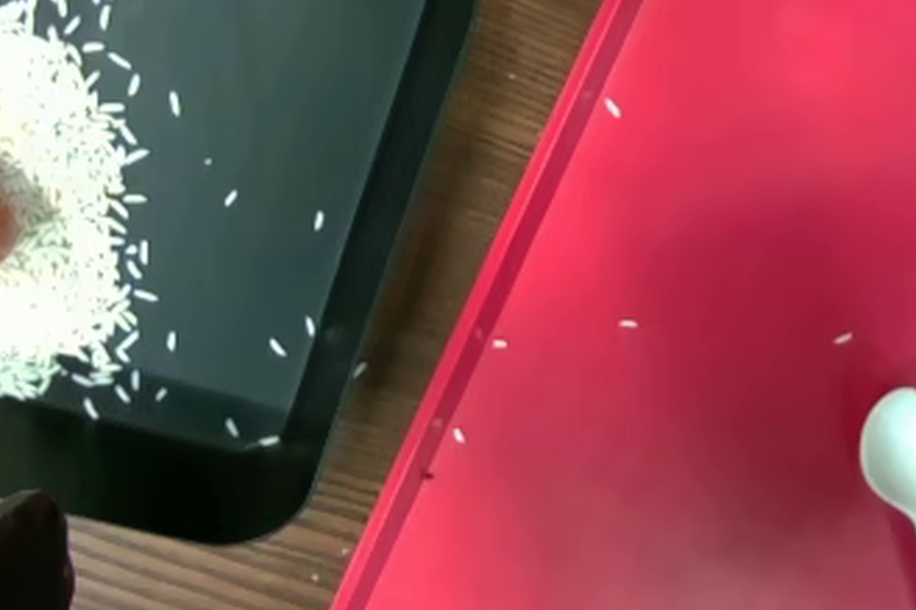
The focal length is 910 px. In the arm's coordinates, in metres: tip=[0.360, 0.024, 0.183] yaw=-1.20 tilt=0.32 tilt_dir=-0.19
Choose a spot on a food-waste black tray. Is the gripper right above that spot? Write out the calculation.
Food-waste black tray: at (299, 18)
Where the gripper would land: (407, 223)
Offset right in the picture ~ -0.030 m
Offset up in the picture ~ 0.059 m
Picture right, in the arm's axes = (cos(yaw), sin(yaw)) = (cos(-1.20), sin(-1.20)) = (0.362, -0.932)
Picture up, in the arm's axes = (-sin(yaw), cos(yaw)) = (0.932, 0.362)
Move = offset right * picture right + offset up * picture up = -0.030 * (0.362, -0.932) + 0.059 * (0.932, 0.362) = (0.044, 0.049) m
Target = tip + move = (0.360, 0.024) + (0.044, 0.049) = (0.404, 0.073) m
Length of the move = sqrt(0.044**2 + 0.049**2) = 0.066 m
Lined up (within 0.02 m)? 0.066 >= 0.02, so no
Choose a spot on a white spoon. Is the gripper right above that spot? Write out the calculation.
White spoon: at (906, 435)
Where the gripper would land: (407, 223)
Offset right in the picture ~ 0.176 m
Offset up in the picture ~ -0.082 m
Picture right, in the arm's axes = (cos(yaw), sin(yaw)) = (cos(-1.20), sin(-1.20)) = (0.362, -0.932)
Picture up, in the arm's axes = (-sin(yaw), cos(yaw)) = (0.932, 0.362)
Move = offset right * picture right + offset up * picture up = 0.176 * (0.362, -0.932) + (-0.082) * (0.932, 0.362) = (-0.013, -0.194) m
Target = tip + move = (0.360, 0.024) + (-0.013, -0.194) = (0.347, -0.170) m
Length of the move = sqrt((-0.013)**2 + (-0.194)**2) = 0.194 m
Lined up (within 0.02 m)? 0.194 >= 0.02, so no
